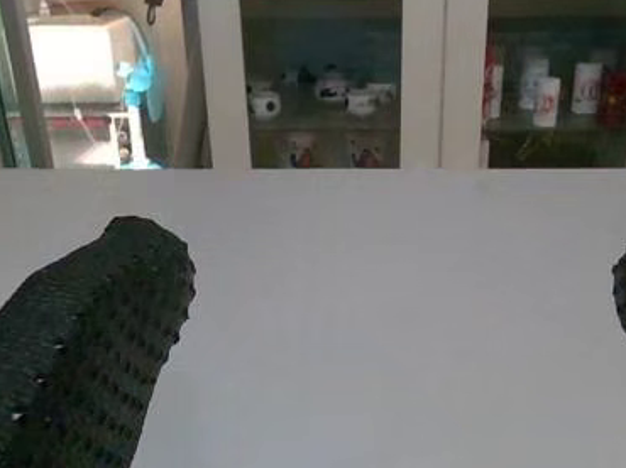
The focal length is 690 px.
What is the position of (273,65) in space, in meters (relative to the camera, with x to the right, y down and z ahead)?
(-0.061, -0.251, 1.016)

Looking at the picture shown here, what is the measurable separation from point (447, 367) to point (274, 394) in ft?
0.26

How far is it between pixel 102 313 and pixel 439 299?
304 mm

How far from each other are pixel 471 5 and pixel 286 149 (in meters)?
0.35

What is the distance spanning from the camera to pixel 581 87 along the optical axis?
994 millimetres

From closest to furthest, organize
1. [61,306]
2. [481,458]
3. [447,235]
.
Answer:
[61,306] → [481,458] → [447,235]

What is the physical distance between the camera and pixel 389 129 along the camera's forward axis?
1032 mm

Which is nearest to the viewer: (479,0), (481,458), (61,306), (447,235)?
(61,306)

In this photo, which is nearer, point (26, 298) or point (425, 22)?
point (26, 298)

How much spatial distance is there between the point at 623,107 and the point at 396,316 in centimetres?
78.0

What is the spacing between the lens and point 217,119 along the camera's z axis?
1040 millimetres

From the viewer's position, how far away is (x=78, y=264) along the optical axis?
0.279 feet

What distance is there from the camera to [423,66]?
3.202ft

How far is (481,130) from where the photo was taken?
3.309ft

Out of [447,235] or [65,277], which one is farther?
[447,235]

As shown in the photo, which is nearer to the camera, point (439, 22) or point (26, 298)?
point (26, 298)

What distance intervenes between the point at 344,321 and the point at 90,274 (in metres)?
0.28

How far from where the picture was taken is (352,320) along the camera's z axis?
0.35 meters

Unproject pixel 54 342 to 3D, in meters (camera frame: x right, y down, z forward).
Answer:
(-0.025, 0.011, 0.071)

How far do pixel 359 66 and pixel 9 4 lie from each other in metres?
0.82

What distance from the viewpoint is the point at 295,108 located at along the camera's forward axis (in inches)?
41.29

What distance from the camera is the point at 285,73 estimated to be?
3.355 ft

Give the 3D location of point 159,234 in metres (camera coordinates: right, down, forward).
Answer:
(-0.022, 0.000, 0.101)
